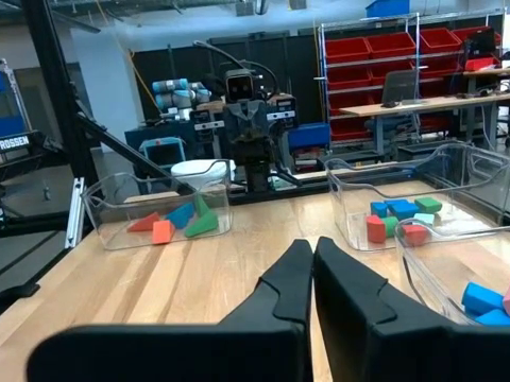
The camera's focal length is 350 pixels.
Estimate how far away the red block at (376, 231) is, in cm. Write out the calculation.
Physical size ≈ 3.9 cm
Opposite edges: (376, 215), (376, 242)
Apparent size = 242 - 215 = 27 px
Distance from the camera = focal length * physical size / apparent size = 350 * 3.9 / 27 = 50.6 cm
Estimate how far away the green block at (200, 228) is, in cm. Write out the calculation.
Physical size ≈ 6.1 cm
Opposite edges: (189, 237), (216, 216)
Apparent size = sqrt((216 - 189)^2 + (237 - 216)^2) = 34 px
Distance from the camera = focal length * physical size / apparent size = 350 * 6.1 / 34 = 62.8 cm
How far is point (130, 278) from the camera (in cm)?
50.3
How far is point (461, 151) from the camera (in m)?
0.610
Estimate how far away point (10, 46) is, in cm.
429.9
